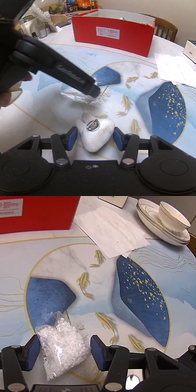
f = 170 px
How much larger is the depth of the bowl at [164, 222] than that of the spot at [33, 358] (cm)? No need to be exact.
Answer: 32 centimetres
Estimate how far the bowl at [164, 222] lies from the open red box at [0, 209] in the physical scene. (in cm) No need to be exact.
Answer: 42 centimetres
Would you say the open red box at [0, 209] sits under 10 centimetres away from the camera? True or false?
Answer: false
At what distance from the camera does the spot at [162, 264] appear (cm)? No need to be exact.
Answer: 37 centimetres
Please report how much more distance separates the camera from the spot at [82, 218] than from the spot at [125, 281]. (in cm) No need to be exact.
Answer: 6 centimetres
